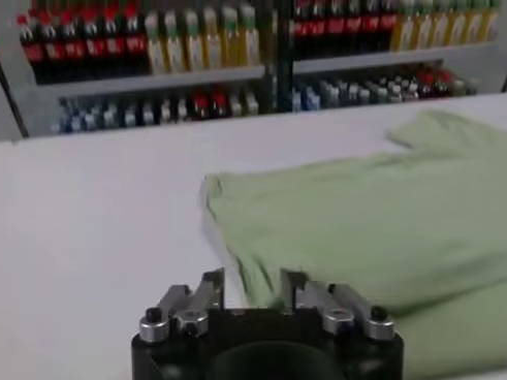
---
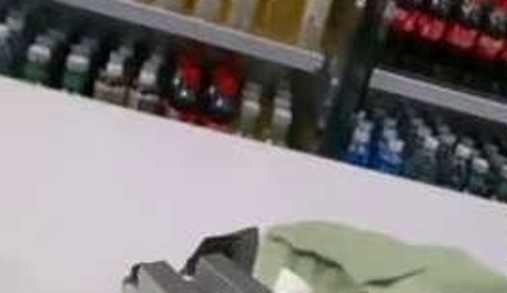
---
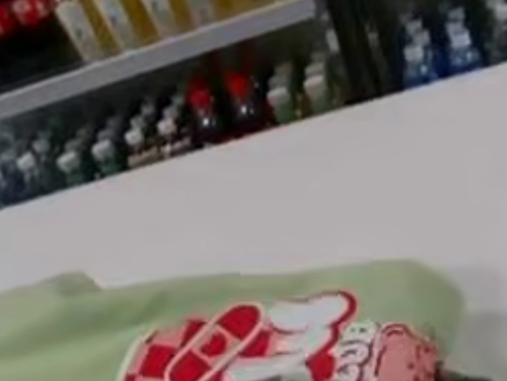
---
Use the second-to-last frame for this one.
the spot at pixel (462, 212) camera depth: 60.1 centimeters
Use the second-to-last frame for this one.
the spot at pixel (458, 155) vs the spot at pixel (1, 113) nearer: the spot at pixel (1, 113)
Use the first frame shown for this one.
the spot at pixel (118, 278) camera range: 35.7 centimeters
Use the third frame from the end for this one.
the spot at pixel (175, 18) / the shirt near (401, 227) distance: 115.3 centimeters
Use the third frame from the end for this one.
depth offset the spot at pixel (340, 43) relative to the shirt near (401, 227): 95.1 centimeters
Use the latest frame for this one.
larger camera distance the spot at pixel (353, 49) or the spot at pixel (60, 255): the spot at pixel (353, 49)
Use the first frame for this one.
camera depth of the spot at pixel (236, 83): 155.3 centimeters
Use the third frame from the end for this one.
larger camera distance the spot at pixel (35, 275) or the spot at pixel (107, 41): the spot at pixel (107, 41)
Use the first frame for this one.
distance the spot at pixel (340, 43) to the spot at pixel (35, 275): 133.2 centimeters
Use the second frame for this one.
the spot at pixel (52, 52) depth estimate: 131.4 centimeters
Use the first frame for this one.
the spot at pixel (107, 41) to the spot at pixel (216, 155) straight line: 88.8 centimeters
